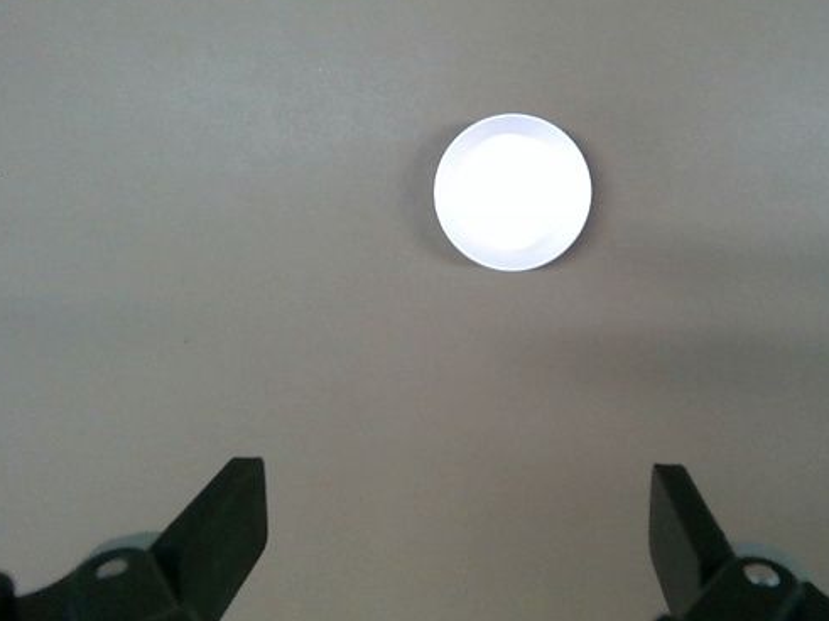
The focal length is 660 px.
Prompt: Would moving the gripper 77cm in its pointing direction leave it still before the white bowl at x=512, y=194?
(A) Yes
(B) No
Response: (B)

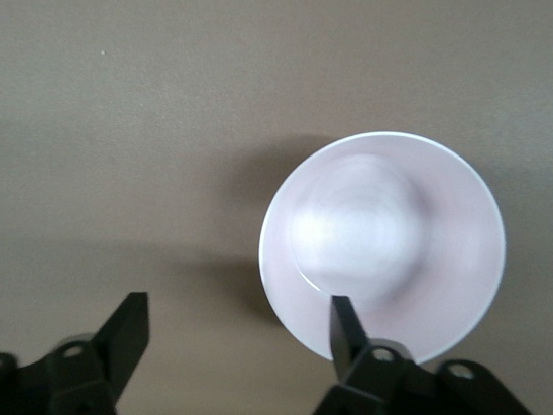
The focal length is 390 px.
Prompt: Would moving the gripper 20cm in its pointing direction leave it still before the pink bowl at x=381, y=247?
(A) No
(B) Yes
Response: (A)

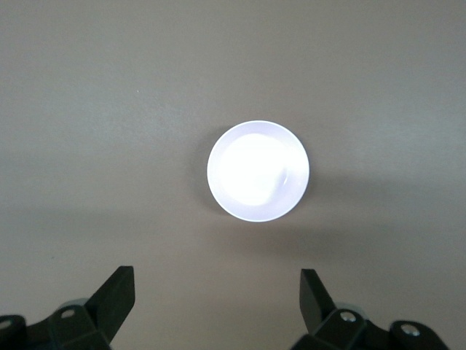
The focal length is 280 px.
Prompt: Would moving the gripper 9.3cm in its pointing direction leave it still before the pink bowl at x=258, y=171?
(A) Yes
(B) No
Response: (A)

